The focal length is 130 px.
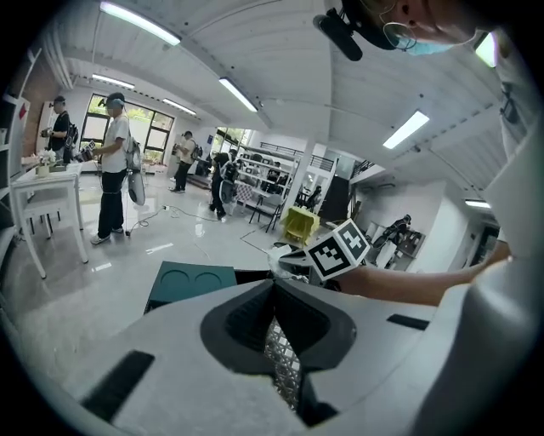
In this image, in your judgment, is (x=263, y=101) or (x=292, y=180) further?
(x=292, y=180)

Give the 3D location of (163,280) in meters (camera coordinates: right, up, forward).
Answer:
(-0.302, -0.175, 0.268)

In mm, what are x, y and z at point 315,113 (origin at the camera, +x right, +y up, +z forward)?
(955, 2332, 2357)

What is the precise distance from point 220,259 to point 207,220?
42.18 inches

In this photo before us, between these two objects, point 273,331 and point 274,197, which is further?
point 274,197

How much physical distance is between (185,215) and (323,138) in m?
3.988

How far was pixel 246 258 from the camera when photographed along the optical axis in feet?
5.427

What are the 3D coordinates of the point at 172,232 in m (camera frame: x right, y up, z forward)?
(-1.404, -0.221, 1.525)

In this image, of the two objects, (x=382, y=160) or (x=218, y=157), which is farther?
(x=382, y=160)

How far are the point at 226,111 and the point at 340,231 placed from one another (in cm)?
509.0

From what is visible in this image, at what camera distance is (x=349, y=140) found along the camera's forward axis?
9.739 ft

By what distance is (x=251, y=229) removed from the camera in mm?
2563

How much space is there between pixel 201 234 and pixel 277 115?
3.569m

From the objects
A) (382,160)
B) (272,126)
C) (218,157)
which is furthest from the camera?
(272,126)

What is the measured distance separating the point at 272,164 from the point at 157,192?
324.0 cm

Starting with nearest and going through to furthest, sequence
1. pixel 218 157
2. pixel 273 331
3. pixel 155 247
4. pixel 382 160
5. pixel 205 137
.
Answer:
pixel 273 331 → pixel 155 247 → pixel 218 157 → pixel 382 160 → pixel 205 137

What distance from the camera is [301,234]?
2408 mm

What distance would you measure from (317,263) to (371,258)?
13.733 ft

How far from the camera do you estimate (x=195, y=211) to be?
7.978 ft

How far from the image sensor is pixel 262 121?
3287 mm

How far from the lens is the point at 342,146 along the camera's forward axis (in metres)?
3.131

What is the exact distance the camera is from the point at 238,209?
3.542m

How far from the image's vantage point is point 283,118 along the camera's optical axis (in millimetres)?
3132
